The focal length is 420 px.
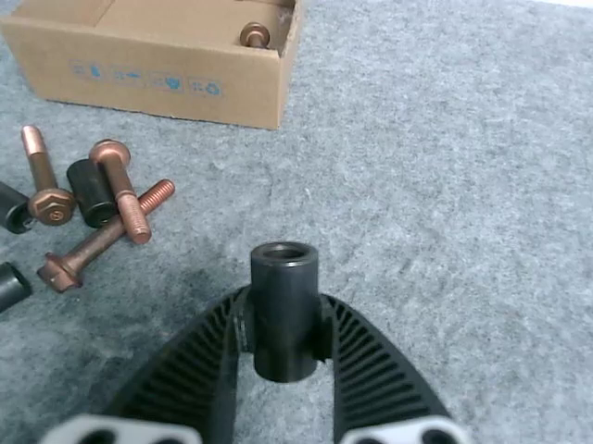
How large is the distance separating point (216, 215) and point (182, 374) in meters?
0.13

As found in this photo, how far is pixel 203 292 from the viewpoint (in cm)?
19.1

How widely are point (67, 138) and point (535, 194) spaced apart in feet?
0.89

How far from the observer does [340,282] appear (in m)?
0.20

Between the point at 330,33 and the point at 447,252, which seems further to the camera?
the point at 330,33

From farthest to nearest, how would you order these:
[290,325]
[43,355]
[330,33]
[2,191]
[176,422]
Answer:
[330,33] → [2,191] → [43,355] → [290,325] → [176,422]

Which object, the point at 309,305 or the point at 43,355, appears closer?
the point at 309,305

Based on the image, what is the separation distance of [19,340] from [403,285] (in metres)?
0.17

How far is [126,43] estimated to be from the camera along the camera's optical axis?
215mm

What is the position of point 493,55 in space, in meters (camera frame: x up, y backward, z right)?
(0.127, -0.319, 0.141)

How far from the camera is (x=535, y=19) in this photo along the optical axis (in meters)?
0.35

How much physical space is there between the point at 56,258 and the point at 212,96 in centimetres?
11.8

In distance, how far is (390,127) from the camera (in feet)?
0.87

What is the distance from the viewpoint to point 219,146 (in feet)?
0.81

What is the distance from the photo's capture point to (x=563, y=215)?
0.754ft

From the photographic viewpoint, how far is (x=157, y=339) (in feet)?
0.58

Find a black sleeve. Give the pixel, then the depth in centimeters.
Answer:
[283, 277], 11.5 centimeters

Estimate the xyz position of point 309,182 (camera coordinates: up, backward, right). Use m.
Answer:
(0.022, -0.233, 0.001)
